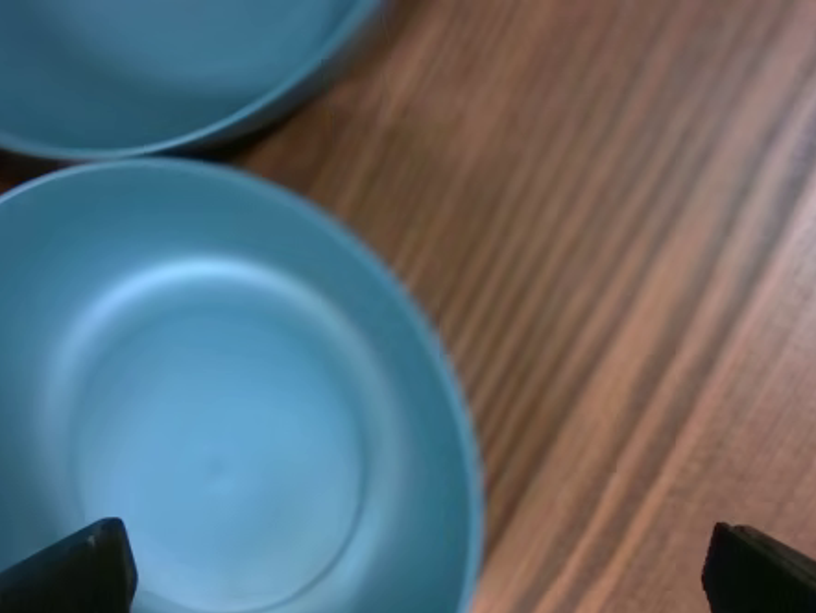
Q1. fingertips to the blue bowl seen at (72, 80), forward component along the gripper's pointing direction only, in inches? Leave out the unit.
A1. 6.4

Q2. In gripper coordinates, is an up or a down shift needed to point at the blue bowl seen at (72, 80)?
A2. up

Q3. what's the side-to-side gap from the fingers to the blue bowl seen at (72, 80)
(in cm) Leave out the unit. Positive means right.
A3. -13.4

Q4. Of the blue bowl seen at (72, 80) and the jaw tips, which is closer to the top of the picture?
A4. the blue bowl seen at (72, 80)

